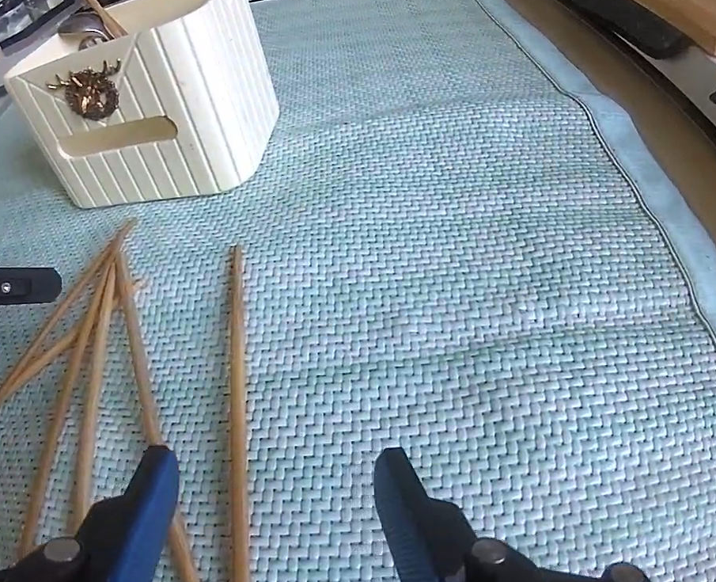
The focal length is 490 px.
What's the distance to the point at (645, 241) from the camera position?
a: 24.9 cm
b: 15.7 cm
a
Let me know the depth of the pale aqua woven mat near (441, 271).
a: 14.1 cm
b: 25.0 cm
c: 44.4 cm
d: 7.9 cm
b
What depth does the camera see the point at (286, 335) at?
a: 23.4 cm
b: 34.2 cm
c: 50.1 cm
a
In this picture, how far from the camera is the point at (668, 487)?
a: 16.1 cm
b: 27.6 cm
a
